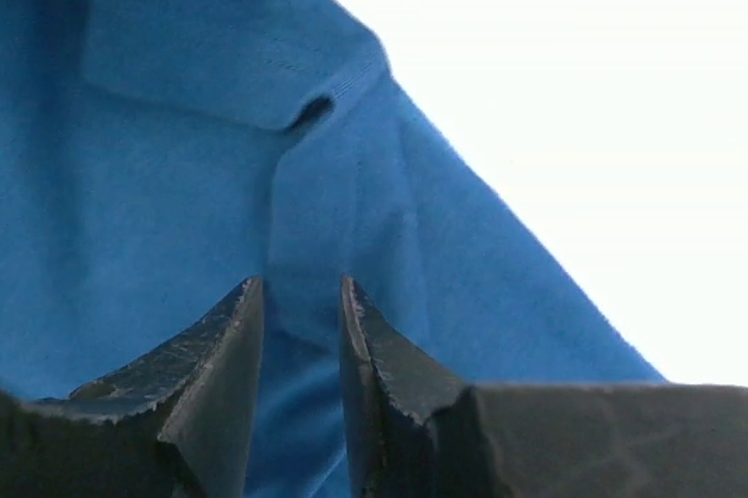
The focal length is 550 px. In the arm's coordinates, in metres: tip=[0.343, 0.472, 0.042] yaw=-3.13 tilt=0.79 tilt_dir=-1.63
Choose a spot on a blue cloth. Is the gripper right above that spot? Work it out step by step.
Blue cloth: at (103, 139)
Spot straight below the gripper: (298, 287)
Gap right in the image ~ -0.054 m
Gap up in the image ~ 0.041 m
Image right, in the arm's axes = (cos(yaw), sin(yaw)) = (cos(-3.13), sin(-3.13)) = (-1.000, -0.012)
Image up, in the arm's axes = (-sin(yaw), cos(yaw)) = (0.012, -1.000)
Move = gap right * image right + gap up * image up = -0.054 * (-1.000, -0.012) + 0.041 * (0.012, -1.000) = (0.054, -0.040) m
Goal = tip + move = (0.343, 0.472) + (0.054, -0.040) = (0.397, 0.432) m
Length of the move = sqrt(0.054**2 + (-0.040)**2) = 0.067 m
Lined up (within 0.02 m)? 0.067 >= 0.02, so no
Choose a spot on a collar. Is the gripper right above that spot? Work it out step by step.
Collar: at (230, 48)
Spot straight below the gripper: (298, 287)
Gap right in the image ~ -0.018 m
Gap up in the image ~ 0.065 m
Image right, in the arm's axes = (cos(yaw), sin(yaw)) = (cos(-3.13), sin(-3.13)) = (-1.000, -0.012)
Image up, in the arm's axes = (-sin(yaw), cos(yaw)) = (0.012, -1.000)
Move = gap right * image right + gap up * image up = -0.018 * (-1.000, -0.012) + 0.065 * (0.012, -1.000) = (0.019, -0.065) m
Goal = tip + move = (0.343, 0.472) + (0.019, -0.065) = (0.362, 0.407) m
Length of the move = sqrt(0.019**2 + (-0.065)**2) = 0.068 m
Lined up (within 0.02 m)? 0.068 >= 0.02, so no
